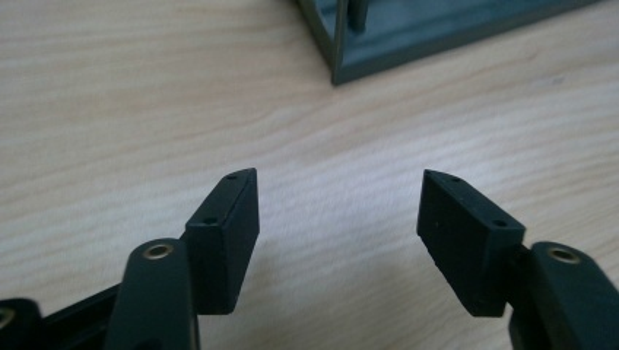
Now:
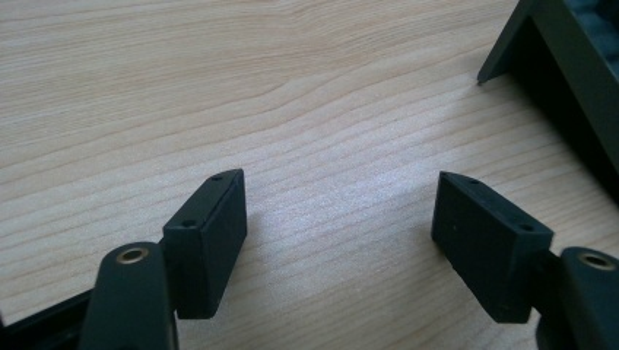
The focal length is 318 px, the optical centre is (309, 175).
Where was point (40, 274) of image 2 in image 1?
[38, 291]
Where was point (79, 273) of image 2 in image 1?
[76, 290]
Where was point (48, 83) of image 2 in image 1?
[49, 105]
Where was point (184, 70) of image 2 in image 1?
[179, 96]
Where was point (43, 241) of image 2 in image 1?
[41, 259]
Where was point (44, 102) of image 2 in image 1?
[45, 124]
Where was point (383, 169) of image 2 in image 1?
[360, 198]
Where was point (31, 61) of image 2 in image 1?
[33, 83]
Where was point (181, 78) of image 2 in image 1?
[176, 103]
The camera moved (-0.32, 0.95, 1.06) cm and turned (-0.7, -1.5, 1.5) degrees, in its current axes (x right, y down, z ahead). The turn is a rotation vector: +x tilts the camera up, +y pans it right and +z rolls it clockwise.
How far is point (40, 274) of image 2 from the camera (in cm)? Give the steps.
Same point in image 1: (38, 291)
Lens distortion: small
With the camera's turn undone = (38, 291) rotated by (0.7, 1.5, -1.5) degrees = (56, 291)
Disparity in y = 291 - 274 = 17 px
Pixels from centre = 291 - 175 = 116 px
Depth = (focal length * move down - pixels from centre * move ahead) / disparity = (318 * 0.95 - 116 * 1.06) / 17 = (302.1 - 122.96) / 17 = 179.14 / 17 = 10.5 cm
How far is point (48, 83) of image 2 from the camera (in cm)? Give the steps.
Same point in image 1: (49, 105)
Lens distortion: small
With the camera's turn undone = (49, 105) rotated by (0.7, 1.5, -1.5) degrees = (60, 109)
Disparity in y = 109 - 83 = 26 px
Pixels from centre = 109 - 175 = -66 px
Depth = (focal length * move down - pixels from centre * move ahead) / disparity = (318 * 0.95 - (-66) * 1.06) / 26 = (302.1 - (-69.96)) / 26 = 372.06 / 26 = 14.3 cm
